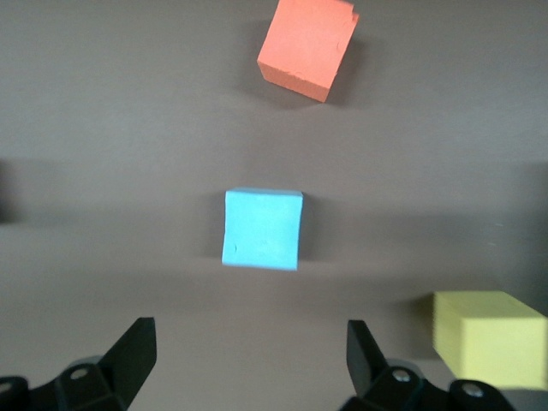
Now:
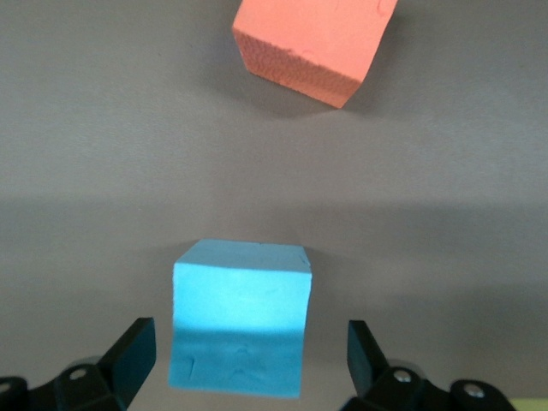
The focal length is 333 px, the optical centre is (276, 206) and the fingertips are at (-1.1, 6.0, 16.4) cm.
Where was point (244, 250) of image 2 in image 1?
[264, 191]
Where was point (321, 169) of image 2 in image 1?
[312, 142]
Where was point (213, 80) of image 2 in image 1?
[243, 86]
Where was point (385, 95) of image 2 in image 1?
[353, 93]
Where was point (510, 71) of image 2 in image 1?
[434, 76]
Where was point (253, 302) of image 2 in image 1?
[270, 213]
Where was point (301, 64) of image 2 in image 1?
[295, 79]
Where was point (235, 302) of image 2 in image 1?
[259, 214]
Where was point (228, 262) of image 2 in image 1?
[255, 192]
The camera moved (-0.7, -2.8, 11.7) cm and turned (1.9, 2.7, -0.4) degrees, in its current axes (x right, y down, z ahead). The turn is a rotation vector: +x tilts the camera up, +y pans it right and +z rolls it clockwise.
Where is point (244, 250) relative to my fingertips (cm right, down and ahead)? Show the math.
In image 1: (264, 191)
Lens distortion: small
Without the rotation = (264, 191) rotated by (-1.9, -2.7, 0.4) degrees = (248, 202)
Disparity in y = 202 - 250 = -48 px
Pixels from centre = 202 - 206 = -4 px
Depth = (focal length * move down - pixels from centre * move ahead) / disparity = (333 * (-2.8) - (-4) * 11.7) / (-48) = (-932.4 - (-46.8)) / (-48) = -885.6 / (-48) = 18.4 cm
Right of the camera = (x - centre x) * depth / focal length = (244 - 276) * 18.4 / 333 = -1.8 cm
Down from the camera = (y - centre y) * depth / focal length = (250 - 206) * 18.4 / 333 = 2.4 cm
From the fingertips = (right, down, depth) - fingertips = (-1.8, 2.4, 18.4) - (-1.1, 6.0, 16.4) = (-0.7, -3.6, 2.0) cm
Between the fingers? no
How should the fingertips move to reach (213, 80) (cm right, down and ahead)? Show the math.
In image 1: (243, 86)
Lens distortion: small
Without the rotation = (243, 86) rotated by (-1.9, -2.7, 0.4) degrees = (228, 97)
Disparity in y = 97 - 80 = 17 px
Pixels from centre = 97 - 206 = -109 px
Depth = (focal length * move down - pixels from centre * move ahead) / disparity = (333 * (-2.8) - (-109) * 11.7) / 17 = (-932.4 - (-1275.3)) / 17 = 342.9 / 17 = 20.2 cm
Right of the camera = (x - centre x) * depth / focal length = (213 - 276) * 20.2 / 333 = -3.8 cm
Down from the camera = (y - centre y) * depth / focal length = (80 - 206) * 20.2 / 333 = -7.6 cm
From the fingertips = (right, down, depth) - fingertips = (-3.8, -7.6, 20.2) - (-1.1, 6.0, 16.4) = (-2.7, -13.6, 3.8) cm
Between the fingers? no
